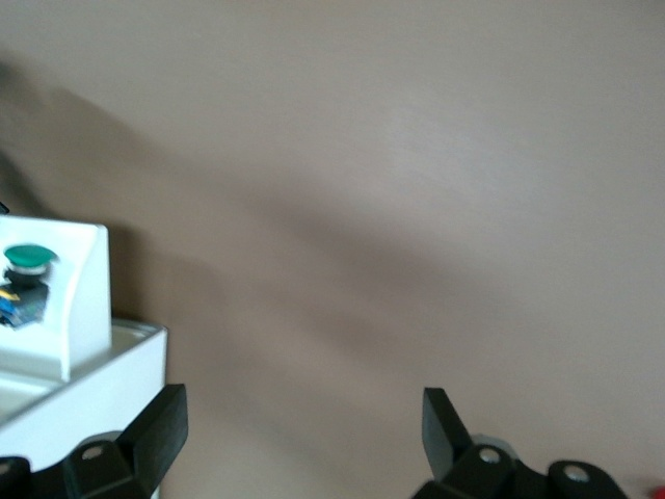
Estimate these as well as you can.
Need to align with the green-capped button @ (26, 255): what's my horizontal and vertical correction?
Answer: left: 30.1 cm; up: 2.7 cm
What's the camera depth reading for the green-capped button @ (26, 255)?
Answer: 40.5 cm
